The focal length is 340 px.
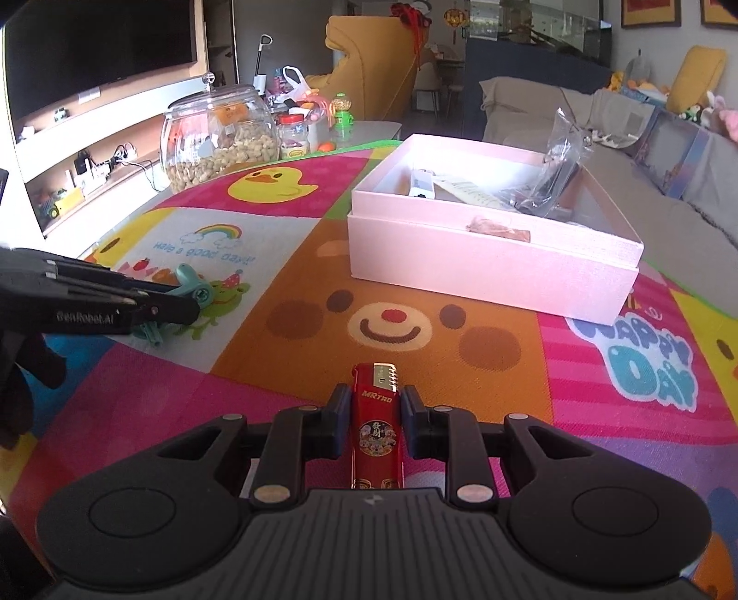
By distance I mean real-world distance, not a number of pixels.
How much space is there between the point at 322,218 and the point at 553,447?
1.014 feet

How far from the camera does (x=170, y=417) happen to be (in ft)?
0.53

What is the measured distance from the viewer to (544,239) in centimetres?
19.0

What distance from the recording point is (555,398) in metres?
0.17

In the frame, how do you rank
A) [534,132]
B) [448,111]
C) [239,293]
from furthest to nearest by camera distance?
[448,111]
[534,132]
[239,293]

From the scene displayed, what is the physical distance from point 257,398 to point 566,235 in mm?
204

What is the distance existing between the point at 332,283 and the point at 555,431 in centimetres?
20.0

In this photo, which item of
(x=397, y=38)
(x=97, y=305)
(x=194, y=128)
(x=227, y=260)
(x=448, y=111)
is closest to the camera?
(x=97, y=305)

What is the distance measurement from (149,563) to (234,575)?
0.01 meters

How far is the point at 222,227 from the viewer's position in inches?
12.85

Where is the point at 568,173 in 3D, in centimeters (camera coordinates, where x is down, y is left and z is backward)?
(-14.0, -19.8, -28.7)

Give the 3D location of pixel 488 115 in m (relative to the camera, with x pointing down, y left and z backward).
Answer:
(-1.148, -0.675, -1.703)

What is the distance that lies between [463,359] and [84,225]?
221.3 cm

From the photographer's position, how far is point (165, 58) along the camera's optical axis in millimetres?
1622

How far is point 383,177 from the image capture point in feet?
0.88

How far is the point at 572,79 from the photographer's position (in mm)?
1521

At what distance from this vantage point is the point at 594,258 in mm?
184

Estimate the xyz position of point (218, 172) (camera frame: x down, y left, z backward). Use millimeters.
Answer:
(-276, 309, -597)

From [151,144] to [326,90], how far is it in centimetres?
139.1

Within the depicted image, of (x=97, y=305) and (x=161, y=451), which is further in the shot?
(x=97, y=305)

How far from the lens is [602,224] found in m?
0.24

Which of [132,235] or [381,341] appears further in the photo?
[132,235]
